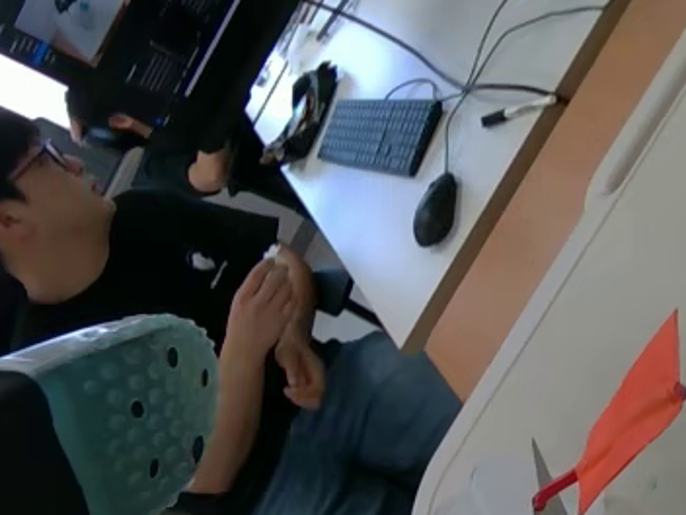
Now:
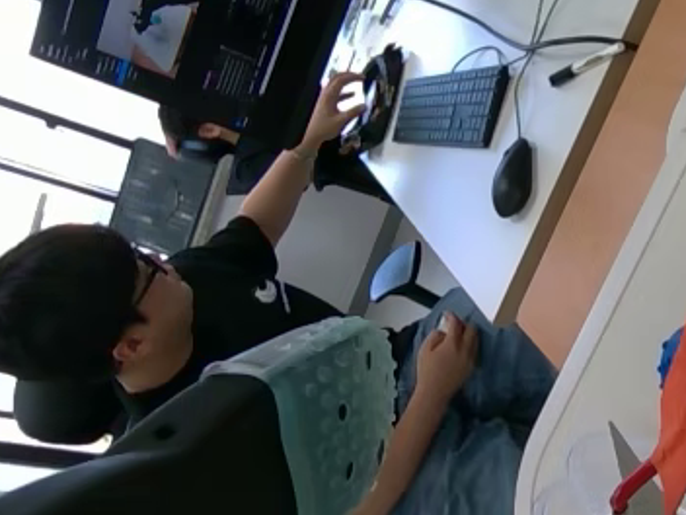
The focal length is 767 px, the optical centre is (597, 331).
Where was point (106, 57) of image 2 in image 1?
[23, 36]
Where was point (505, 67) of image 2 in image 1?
[439, 102]
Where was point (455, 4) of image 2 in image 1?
[395, 34]
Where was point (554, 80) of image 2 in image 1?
[485, 122]
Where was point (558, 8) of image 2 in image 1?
[496, 54]
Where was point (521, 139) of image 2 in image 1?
[447, 173]
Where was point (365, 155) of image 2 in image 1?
[286, 167]
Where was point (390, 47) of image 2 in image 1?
[325, 65]
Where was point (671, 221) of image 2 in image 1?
[583, 272]
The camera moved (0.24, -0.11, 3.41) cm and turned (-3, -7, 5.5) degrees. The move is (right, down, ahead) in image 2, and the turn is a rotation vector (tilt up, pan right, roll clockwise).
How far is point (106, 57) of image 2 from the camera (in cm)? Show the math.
Same point in image 1: (23, 36)
Lens distortion: too large to triangulate
Estimated depth: about 107.4 cm
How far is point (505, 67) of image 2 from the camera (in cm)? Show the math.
Same point in image 1: (439, 102)
Lens distortion: small
Without the rotation = (439, 102) rotated by (3, 7, -5.5) degrees = (510, 74)
Parallax in y = 74 - 67 = 7 px, too small to triangulate
Estimated depth: about 102.9 cm
